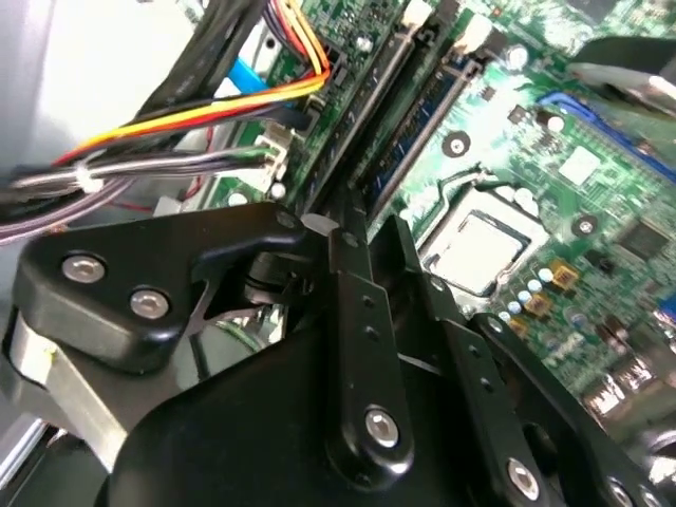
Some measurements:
- farther item, point (404, 42) vs point (229, 423): Point (404, 42).
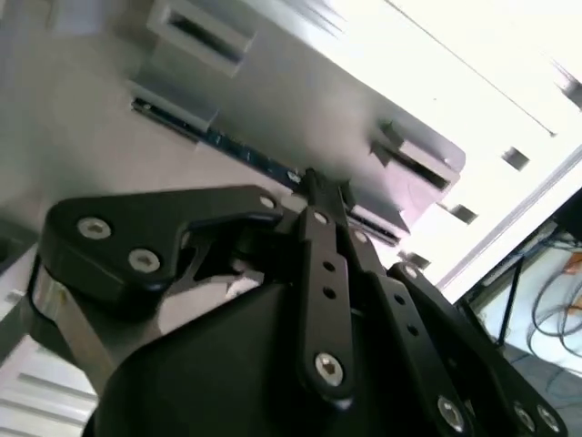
- farther item, point (539, 35) vs point (394, 305): Point (539, 35).
